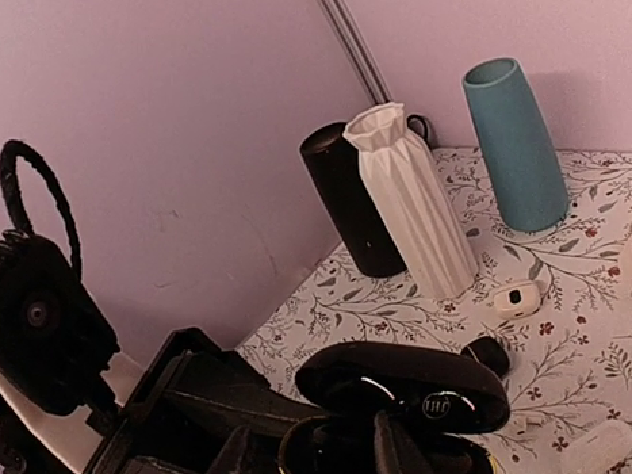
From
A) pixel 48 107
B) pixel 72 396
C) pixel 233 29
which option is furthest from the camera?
pixel 233 29

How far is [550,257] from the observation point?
511 millimetres

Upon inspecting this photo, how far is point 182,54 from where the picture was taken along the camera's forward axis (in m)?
0.634

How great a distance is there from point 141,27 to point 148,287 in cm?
38.5

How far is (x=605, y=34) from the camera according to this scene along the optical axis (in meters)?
0.474

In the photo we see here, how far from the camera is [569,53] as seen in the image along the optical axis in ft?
1.747

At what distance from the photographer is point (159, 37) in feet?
1.995

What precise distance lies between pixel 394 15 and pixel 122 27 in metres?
0.434

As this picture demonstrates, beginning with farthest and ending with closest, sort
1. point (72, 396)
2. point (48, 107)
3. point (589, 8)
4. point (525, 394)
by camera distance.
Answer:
point (48, 107) > point (589, 8) > point (525, 394) > point (72, 396)

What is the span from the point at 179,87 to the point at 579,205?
0.593m

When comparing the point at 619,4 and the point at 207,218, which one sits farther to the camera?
the point at 207,218

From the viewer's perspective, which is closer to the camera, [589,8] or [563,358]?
[563,358]

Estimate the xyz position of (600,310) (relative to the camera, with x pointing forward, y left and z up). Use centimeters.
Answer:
(41.9, -29.7, -8.2)

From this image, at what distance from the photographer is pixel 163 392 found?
0.489 ft

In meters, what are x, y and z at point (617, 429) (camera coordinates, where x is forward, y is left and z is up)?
(0.311, -0.253, -0.167)

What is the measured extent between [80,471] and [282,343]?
1.684 ft

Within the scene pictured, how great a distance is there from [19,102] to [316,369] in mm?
597

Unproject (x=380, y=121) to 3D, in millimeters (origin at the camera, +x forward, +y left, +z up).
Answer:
(485, -70, 124)

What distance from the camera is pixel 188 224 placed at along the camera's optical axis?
68.8 centimetres

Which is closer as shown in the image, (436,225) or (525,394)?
(525,394)

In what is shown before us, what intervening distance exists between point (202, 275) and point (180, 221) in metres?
0.094

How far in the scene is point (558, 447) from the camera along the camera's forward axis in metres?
0.341

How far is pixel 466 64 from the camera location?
673 millimetres
